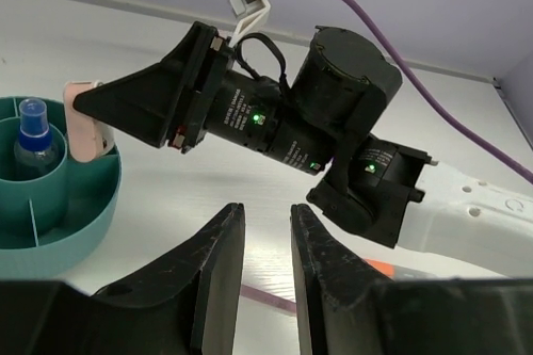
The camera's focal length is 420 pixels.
- What's the along-axis gap between the gripper tips and the blue cap, in cm? Answer in JSON.
- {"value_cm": 12.4}
- which way to nudge the arm for the blue cap, left or right
Answer in JSON.
- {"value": "left"}
- After a 6 cm push forward along its pointing axis, is the end effector still shy of the teal divided pot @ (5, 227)? Answer in JSON.
- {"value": true}
- sideways offset the teal divided pot vs gripper
(Unit: cm) Answer in JSON. Use signs: + is right.
- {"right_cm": -22.8}
